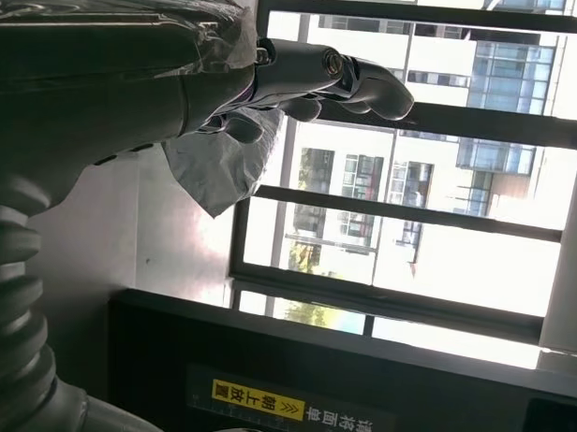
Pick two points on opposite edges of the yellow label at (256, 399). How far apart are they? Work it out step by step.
Actual size ≈ 8.2 cm
Endpoints: (212, 388), (303, 411)
Apparent size = √((303 - 212)² + (411 - 388)²) = 94 px
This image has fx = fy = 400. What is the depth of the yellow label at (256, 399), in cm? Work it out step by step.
Distance from the camera = focal length · actual size / apparent size = 400 · 8.2 / 94 = 34.9 cm
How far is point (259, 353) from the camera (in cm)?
34.1
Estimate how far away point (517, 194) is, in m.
1.778
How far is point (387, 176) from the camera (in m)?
1.885
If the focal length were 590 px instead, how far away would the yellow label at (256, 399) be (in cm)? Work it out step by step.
Distance from the camera = focal length · actual size / apparent size = 590 · 8.2 / 94 = 51.5 cm
